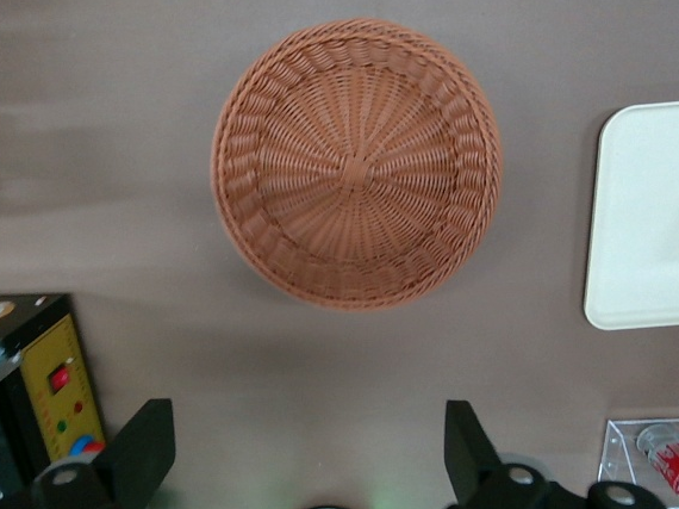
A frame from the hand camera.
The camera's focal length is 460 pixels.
dist the tray seen at x=660, y=205 to the basket seen at x=356, y=163:
35.2 cm.
depth of the spot at x=558, y=186:
51.8 cm.
the tray seen at x=660, y=205 z distance from camera:
52.0 cm.
camera depth of the basket seen at x=356, y=163:
50.5 cm.
